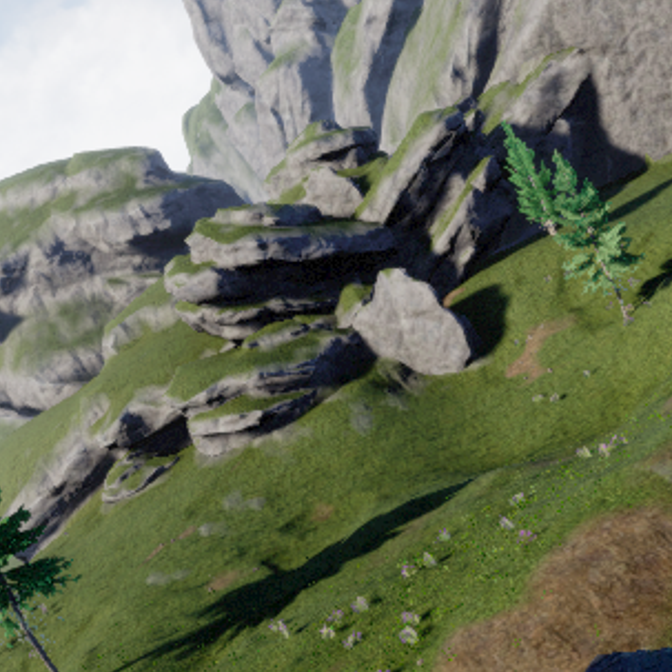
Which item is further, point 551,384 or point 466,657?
point 551,384

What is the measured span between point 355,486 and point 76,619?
17859 mm

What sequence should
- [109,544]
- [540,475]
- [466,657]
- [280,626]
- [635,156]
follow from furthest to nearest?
[635,156] > [109,544] > [540,475] > [280,626] > [466,657]

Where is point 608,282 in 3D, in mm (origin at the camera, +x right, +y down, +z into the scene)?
(15857, -3005, 43089)

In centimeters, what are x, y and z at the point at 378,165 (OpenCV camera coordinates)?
(349, -1510, 6462)

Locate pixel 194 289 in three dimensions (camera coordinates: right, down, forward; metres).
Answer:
(-11.50, -3.58, 56.08)

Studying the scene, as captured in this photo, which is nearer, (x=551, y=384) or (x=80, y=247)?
(x=551, y=384)

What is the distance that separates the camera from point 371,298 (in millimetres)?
57271

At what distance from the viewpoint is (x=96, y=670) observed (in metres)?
31.5

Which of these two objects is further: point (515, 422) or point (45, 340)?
point (45, 340)

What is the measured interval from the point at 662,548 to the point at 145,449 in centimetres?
4757

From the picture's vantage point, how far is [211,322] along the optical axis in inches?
2287

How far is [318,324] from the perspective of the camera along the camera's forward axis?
187 ft

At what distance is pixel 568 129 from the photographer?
66.0m

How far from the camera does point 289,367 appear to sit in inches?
2083

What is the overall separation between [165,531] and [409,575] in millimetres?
22971

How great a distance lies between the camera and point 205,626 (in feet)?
106

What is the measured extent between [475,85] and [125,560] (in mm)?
57526

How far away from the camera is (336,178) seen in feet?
206

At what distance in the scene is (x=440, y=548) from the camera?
93.7 feet

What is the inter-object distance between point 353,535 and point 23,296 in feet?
186

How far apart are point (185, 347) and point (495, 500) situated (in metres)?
37.1

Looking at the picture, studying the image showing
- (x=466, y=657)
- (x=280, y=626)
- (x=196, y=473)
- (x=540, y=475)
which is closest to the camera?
(x=466, y=657)
